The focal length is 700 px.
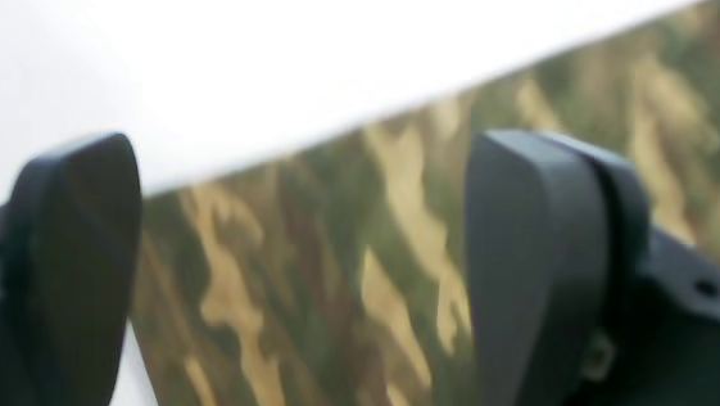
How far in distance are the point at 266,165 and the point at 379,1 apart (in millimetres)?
79

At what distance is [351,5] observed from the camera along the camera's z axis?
27.8 centimetres

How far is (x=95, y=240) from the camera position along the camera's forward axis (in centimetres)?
9.4

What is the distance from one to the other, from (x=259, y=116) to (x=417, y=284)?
8.8cm

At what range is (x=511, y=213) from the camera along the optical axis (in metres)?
0.092

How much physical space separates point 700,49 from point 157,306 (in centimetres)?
23.6

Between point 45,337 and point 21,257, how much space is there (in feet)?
0.034

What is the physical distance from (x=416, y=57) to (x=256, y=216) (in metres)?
0.088

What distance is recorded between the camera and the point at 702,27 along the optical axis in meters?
0.290

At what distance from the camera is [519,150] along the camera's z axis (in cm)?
9.1

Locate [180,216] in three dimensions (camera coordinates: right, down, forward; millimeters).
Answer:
(-68, 5, 260)

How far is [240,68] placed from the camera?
271 millimetres

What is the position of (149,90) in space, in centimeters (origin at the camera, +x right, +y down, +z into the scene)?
(-8.2, -4.4, 26.8)

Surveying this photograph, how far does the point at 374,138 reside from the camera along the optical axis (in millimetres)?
270

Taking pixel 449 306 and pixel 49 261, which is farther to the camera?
pixel 449 306

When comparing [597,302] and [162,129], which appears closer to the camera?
[597,302]

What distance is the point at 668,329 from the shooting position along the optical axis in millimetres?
77

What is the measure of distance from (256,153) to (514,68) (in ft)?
0.349

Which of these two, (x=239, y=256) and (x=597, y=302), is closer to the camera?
(x=597, y=302)

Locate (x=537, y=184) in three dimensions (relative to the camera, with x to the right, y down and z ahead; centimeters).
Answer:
(2.1, -0.2, 8.5)

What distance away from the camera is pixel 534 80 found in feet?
0.917
